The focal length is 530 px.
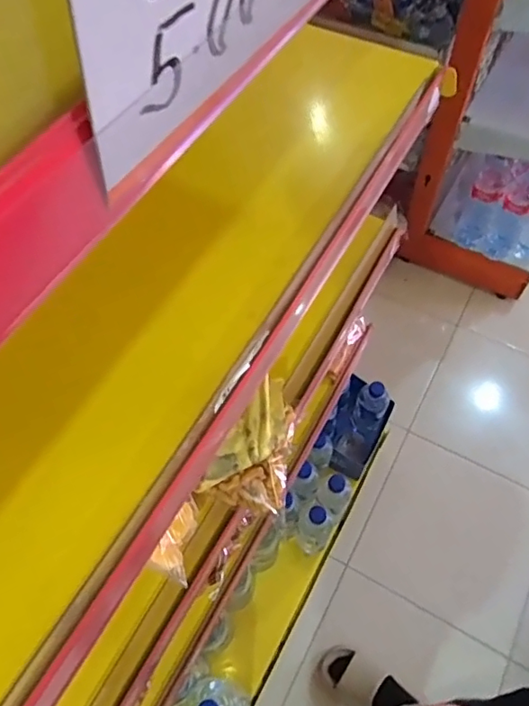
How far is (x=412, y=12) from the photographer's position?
1246mm

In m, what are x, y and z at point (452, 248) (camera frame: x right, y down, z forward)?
(0.609, -0.336, 1.720)

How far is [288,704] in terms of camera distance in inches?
45.95

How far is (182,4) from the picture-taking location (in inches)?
5.88

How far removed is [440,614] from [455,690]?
15.4 cm

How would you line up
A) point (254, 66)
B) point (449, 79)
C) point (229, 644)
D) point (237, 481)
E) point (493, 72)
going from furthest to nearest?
1. point (493, 72)
2. point (229, 644)
3. point (449, 79)
4. point (237, 481)
5. point (254, 66)

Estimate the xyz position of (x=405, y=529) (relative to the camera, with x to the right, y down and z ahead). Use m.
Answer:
(0.364, 0.455, 1.377)

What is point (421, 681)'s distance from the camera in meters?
1.203

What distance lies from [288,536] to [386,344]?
0.891 m

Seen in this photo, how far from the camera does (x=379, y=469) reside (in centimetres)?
141.6

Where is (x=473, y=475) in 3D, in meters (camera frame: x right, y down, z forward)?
(0.561, 0.329, 1.427)

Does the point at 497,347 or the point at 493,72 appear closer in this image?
the point at 493,72

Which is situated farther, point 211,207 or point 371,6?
point 371,6

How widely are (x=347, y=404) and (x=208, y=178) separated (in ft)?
2.704

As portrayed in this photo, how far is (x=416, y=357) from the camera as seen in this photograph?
179.4cm

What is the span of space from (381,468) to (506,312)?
0.740m

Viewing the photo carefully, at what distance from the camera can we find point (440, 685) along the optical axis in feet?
3.940

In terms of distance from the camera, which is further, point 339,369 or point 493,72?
point 493,72

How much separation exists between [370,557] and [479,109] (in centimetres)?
123.4

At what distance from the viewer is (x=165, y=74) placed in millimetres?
159

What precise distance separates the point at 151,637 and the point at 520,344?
5.310ft

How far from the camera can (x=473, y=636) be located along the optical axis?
1.260 m

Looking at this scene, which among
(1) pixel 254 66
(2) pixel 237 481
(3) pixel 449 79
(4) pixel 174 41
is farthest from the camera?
(3) pixel 449 79
